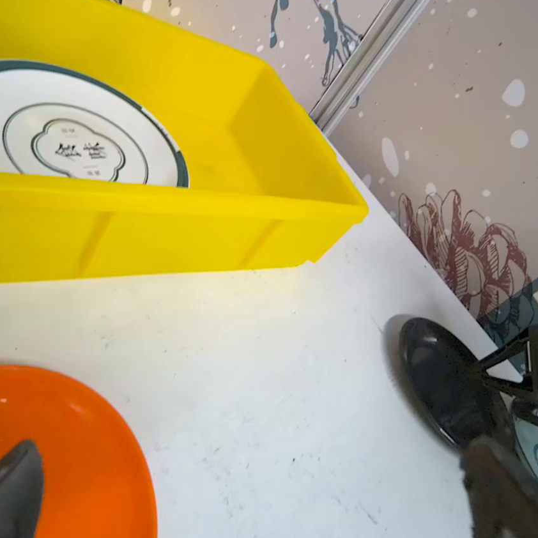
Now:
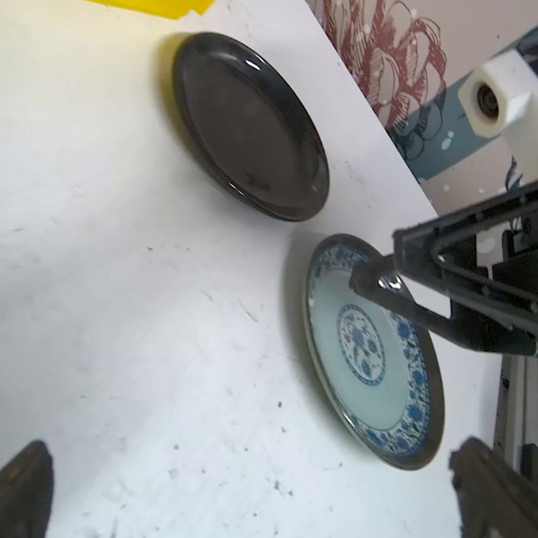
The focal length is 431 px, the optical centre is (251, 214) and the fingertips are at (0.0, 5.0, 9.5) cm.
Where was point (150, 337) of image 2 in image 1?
[299, 533]
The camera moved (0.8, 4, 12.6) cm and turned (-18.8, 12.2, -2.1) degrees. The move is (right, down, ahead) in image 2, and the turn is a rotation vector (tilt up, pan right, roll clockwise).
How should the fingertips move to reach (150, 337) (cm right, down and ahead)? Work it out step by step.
Match in image 1: (299, 533)
Lens distortion: small
Without the rotation = (299, 533) rotated by (18.8, -12.2, 2.1) degrees = (198, 351)
Disparity in x = 198 − 150 = 48 px
Pixels from centre = 198 − 251 = -53 px
Depth = (focal length × move right − pixels from centre × move ahead) ÷ disparity = (431 × 0.8 − (-53) × 12.6) ÷ 48 = (344.8 − (-667.8)) ÷ 48 = 1012.6 ÷ 48 = 21.1 cm
Right of the camera ≈ -4.9 cm
Down from the camera ≈ 5.6 cm
Offset = (right, down, depth) − fingertips = (-4.9, 5.6, 21.1) − (0.0, 5.0, 9.5) = (-4.9, 0.6, 11.6) cm
Between the fingers? no
